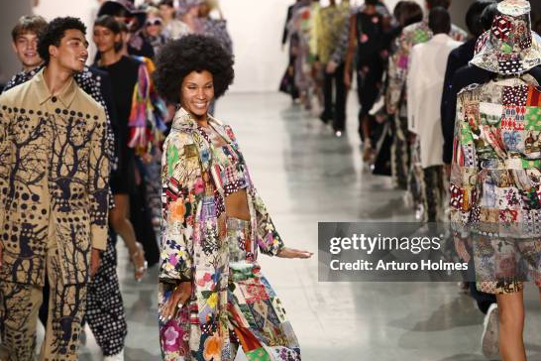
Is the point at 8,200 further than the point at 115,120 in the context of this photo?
No

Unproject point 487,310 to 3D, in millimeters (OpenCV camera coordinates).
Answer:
(998, 598, 8244)

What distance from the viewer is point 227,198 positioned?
5699 millimetres

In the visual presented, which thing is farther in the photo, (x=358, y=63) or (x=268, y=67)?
(x=268, y=67)

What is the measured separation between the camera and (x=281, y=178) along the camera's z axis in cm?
1609

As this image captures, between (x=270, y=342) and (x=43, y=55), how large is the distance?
1.62 m

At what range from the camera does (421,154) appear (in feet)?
35.4

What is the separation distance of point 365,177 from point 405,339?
7.89m

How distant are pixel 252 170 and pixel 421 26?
4.89m

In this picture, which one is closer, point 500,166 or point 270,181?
point 500,166

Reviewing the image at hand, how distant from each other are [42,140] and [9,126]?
13 centimetres

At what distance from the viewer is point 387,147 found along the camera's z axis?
14437mm

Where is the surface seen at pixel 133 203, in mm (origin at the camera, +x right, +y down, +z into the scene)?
(-822, 140, 10764)

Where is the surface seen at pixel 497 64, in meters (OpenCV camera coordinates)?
(0.79, -0.40, 6.24)

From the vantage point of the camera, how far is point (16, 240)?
6423 mm

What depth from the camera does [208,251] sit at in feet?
18.1

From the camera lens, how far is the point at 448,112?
8.75m

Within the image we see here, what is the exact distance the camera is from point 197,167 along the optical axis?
18.2 ft

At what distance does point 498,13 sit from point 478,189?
62 cm

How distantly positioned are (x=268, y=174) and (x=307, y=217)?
3333mm

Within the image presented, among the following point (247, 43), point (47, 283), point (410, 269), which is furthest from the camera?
point (247, 43)

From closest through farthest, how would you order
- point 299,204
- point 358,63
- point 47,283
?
point 47,283, point 299,204, point 358,63

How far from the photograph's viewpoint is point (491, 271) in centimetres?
628
